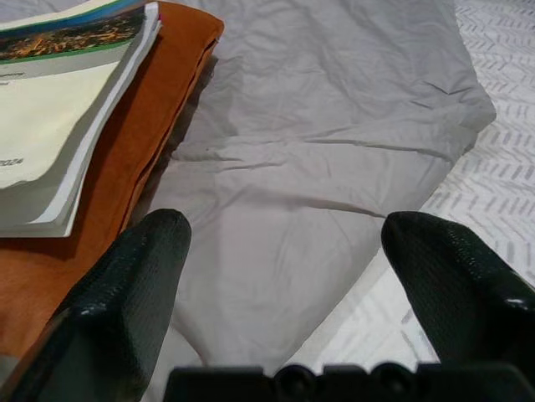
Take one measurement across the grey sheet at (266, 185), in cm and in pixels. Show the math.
Physical span ~ 31.1 cm
Edge pixels: (158, 185), (437, 185)
Span in pixels = 437 - 158 = 279 px
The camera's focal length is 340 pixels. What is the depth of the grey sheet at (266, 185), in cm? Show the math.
Depth = focal length * physical span / span in pixels = 340 * 31.1 / 279 = 37.9 cm
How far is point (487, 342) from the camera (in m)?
0.063
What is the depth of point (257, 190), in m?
0.339
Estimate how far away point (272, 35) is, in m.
0.604
